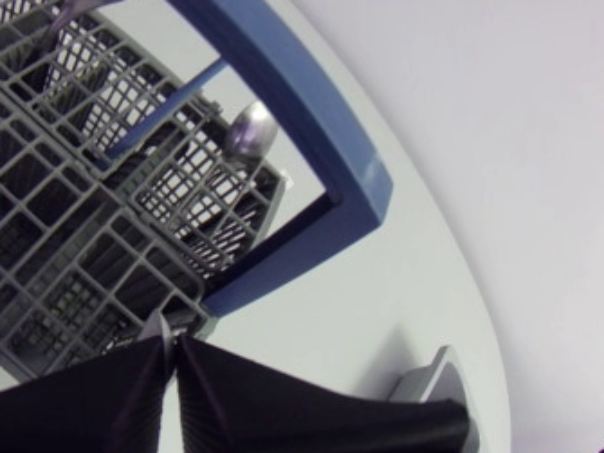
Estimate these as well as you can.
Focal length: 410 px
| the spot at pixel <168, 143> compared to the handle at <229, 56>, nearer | the handle at <229, 56> |
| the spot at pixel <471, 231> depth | 61.9 centimetres |
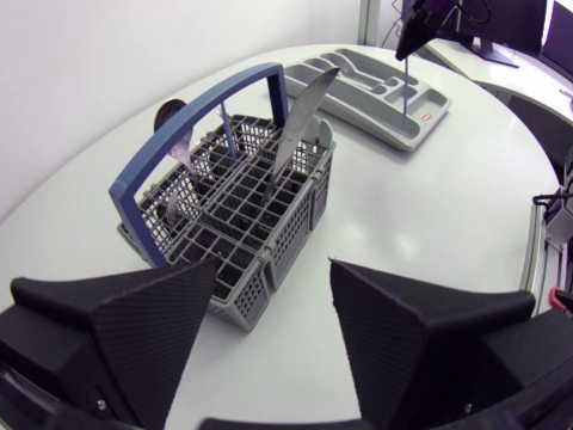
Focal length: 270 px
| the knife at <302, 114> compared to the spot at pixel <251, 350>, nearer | the knife at <302, 114> |
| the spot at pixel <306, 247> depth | 35.6 centimetres |
